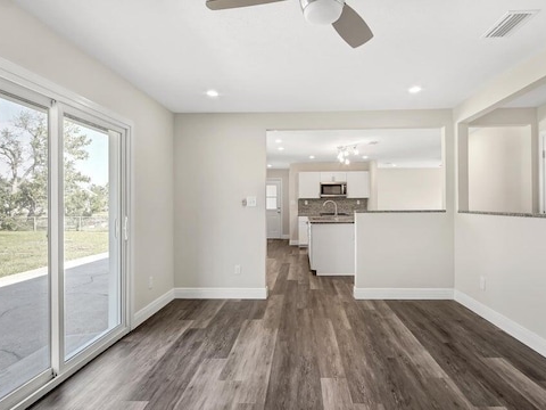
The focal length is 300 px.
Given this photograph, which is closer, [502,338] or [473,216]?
[502,338]

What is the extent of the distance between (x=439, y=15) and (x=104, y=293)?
3.43 metres

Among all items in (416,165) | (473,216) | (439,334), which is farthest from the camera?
(416,165)

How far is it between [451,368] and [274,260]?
4.68 metres

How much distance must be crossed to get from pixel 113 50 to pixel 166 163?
1.59 metres

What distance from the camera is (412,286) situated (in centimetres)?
376

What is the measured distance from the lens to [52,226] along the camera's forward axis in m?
2.17

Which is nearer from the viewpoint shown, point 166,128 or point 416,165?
point 166,128

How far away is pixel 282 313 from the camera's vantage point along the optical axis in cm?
339

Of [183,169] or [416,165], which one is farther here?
[416,165]

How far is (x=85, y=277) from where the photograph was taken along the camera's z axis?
2639mm

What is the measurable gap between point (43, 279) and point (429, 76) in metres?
3.51

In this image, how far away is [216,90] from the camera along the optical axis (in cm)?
322

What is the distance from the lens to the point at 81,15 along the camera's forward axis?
201cm

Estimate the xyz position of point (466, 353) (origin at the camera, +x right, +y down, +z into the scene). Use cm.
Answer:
(157, 120, 235)

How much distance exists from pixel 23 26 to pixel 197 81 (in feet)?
4.28

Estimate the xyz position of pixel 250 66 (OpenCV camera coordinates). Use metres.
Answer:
(-0.18, -1.20, 2.65)

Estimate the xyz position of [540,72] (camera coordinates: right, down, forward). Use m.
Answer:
(2.14, -1.06, 2.28)

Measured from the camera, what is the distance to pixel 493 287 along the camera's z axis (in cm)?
295

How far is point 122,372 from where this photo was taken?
2290 millimetres

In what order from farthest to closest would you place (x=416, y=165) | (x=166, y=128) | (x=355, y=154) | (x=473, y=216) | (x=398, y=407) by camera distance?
(x=416, y=165)
(x=355, y=154)
(x=166, y=128)
(x=473, y=216)
(x=398, y=407)

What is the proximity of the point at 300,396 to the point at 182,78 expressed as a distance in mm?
2799

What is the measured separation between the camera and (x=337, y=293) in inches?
163
